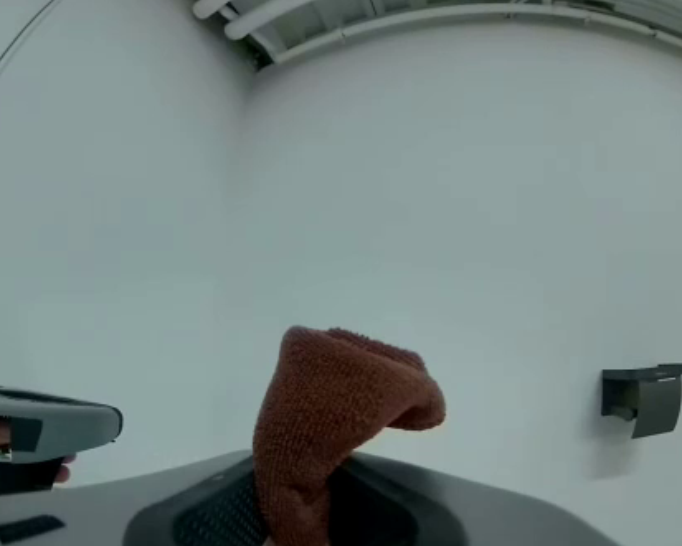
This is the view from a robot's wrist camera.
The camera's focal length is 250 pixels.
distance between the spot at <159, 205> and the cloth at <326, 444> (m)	0.81
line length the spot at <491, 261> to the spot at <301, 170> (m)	0.64
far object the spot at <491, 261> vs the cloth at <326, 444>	spot at <491, 261>
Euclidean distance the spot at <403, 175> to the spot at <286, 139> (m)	0.50
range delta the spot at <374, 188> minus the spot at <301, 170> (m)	-0.12
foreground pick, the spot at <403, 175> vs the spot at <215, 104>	spot at <403, 175>
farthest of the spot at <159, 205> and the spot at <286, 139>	spot at <286, 139>
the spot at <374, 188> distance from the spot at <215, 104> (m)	0.78
